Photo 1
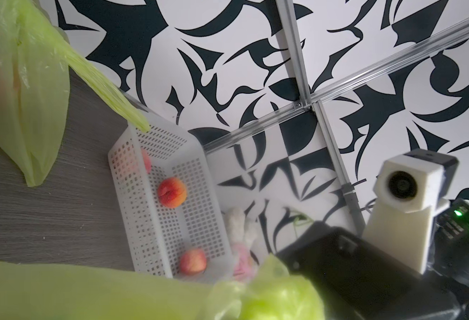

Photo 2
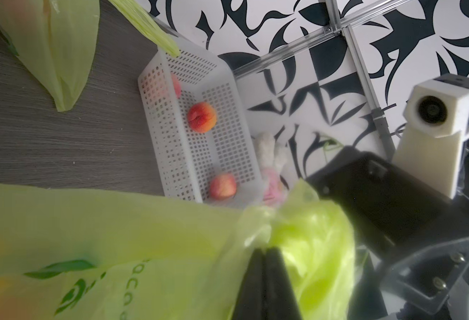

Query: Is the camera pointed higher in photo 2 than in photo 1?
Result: No.
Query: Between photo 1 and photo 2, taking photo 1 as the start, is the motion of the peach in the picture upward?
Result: Yes.
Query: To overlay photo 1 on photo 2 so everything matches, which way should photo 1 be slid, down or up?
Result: Up.
